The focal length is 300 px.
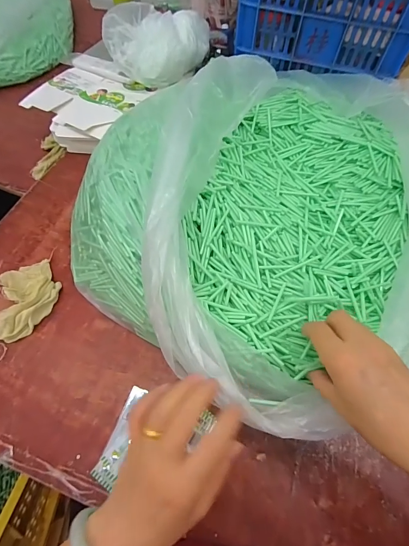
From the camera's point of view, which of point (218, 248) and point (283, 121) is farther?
point (283, 121)

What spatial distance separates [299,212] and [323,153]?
0.123 meters

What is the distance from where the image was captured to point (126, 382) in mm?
406

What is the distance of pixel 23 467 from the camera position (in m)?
0.349

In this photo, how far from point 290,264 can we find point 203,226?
114 millimetres

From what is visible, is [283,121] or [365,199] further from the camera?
[283,121]

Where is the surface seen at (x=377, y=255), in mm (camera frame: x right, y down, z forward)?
(216, -22, 381)

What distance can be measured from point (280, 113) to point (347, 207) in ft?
0.647

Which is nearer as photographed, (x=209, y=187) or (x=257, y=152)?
(x=209, y=187)

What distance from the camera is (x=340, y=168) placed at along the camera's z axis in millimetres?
437

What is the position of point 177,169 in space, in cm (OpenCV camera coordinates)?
(-3.1, -11.7, 34.6)

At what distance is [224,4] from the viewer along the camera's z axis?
68.5 centimetres

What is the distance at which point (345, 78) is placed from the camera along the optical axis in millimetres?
509

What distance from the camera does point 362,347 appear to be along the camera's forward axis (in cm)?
25.2

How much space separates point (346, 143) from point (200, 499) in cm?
48.1

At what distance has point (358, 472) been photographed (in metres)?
0.367

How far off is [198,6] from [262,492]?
38.37 inches

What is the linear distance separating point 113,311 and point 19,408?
16.3cm

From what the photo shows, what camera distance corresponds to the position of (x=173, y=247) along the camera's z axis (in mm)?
323

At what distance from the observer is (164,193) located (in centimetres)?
32.5

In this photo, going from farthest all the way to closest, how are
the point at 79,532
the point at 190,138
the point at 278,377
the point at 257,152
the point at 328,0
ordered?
the point at 328,0
the point at 257,152
the point at 190,138
the point at 278,377
the point at 79,532

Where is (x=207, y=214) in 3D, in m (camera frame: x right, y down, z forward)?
(0.004, -0.073, 0.379)

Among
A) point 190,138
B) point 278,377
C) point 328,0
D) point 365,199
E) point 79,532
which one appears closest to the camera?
point 79,532
